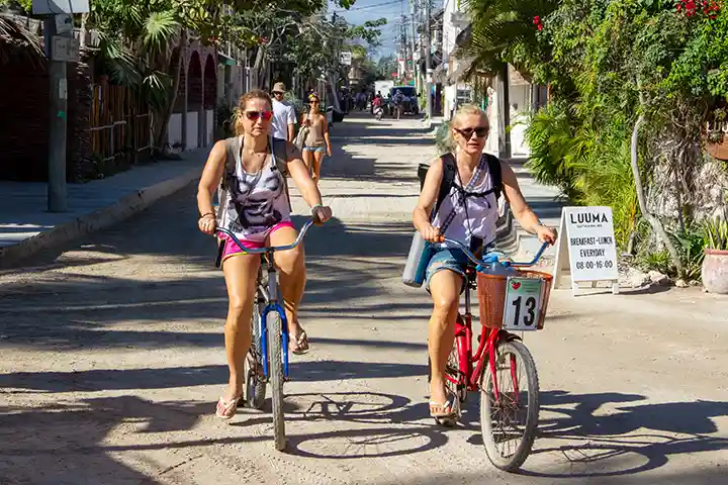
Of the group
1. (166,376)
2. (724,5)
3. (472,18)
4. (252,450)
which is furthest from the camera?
(472,18)

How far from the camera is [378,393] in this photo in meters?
7.11

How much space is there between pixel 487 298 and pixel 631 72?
7.16 meters

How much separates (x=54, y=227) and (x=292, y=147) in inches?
325

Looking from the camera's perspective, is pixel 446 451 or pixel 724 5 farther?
pixel 724 5

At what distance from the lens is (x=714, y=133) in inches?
464

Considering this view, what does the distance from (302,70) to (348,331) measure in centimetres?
5108

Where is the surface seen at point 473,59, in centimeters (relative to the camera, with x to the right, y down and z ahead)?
(231, -387, 2594)

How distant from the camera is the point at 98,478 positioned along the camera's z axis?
5.36 m

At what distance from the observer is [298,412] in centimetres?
663

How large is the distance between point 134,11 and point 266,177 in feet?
64.1

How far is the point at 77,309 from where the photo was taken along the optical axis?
9.84 metres

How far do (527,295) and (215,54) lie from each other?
33811 millimetres

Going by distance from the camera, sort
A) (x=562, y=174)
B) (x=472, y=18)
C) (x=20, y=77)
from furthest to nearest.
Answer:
(x=472, y=18) → (x=20, y=77) → (x=562, y=174)

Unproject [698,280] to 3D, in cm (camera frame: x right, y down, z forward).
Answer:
(315, 36, 1161)

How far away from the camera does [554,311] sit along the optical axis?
33.7 ft

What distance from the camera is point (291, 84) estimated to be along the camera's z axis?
65625mm

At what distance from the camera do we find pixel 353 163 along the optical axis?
31.7 m

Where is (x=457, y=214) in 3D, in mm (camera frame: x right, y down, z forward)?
(468, -139, 6164)

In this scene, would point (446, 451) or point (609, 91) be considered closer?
point (446, 451)

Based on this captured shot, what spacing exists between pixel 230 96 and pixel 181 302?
124 ft

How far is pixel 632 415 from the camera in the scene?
6.72 m

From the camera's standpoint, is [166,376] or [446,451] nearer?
[446,451]
